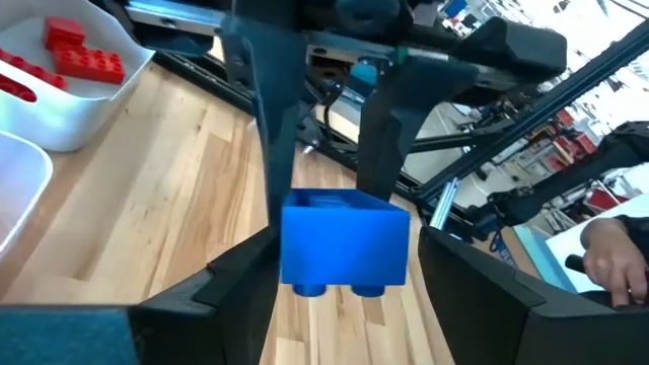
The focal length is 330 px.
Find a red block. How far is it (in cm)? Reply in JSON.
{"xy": [86, 64], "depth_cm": 36.6}
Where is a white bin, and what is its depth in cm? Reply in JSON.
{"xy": [59, 121], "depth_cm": 27.9}
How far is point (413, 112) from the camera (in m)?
0.168
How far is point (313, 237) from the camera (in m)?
0.089
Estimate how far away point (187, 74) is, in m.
0.496
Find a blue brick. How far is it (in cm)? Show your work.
Position in the image: (346, 229)
Edges: (281, 241), (407, 243)
Apparent size = √((407 − 281)² + (243 − 241)²) = 126 px
Real size ≈ 3.4 cm
Distance from the camera = focal length × real size / apparent size = 330 × 3.4 / 126 = 8.9 cm
